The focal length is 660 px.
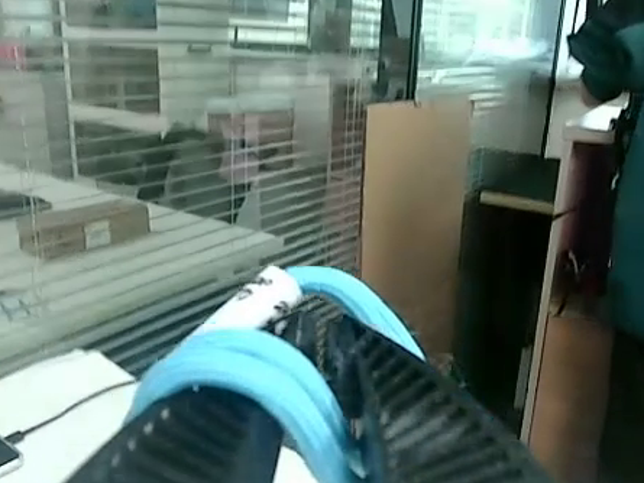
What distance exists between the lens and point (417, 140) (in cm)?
127.0

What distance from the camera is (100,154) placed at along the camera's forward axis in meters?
0.756

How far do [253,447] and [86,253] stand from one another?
72.1cm

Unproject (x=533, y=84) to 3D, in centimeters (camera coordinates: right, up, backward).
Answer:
(57.8, 43.0, -177.9)

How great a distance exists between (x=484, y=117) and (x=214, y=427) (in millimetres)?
1511

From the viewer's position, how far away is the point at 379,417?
103mm

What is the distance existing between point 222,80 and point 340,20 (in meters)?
0.271

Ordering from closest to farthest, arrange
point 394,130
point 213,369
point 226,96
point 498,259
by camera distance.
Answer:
point 213,369 < point 226,96 < point 394,130 < point 498,259

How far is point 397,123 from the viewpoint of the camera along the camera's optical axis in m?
1.202

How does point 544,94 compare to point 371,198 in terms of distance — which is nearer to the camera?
point 371,198

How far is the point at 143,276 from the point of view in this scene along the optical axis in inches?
33.35

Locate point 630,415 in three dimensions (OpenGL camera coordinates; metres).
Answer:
(0.457, -0.258, -0.978)

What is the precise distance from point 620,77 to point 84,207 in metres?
0.711

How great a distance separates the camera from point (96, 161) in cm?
75.4

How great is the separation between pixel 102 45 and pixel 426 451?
71.9 cm

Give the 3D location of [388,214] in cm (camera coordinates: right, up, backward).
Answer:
(12.6, 5.1, -124.2)

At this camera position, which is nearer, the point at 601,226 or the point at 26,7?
the point at 26,7

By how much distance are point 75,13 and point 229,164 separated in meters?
0.296

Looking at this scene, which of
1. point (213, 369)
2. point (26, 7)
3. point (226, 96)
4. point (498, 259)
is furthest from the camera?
point (498, 259)

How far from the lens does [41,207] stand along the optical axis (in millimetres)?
714

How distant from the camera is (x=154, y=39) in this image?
0.773 meters

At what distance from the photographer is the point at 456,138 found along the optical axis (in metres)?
1.403
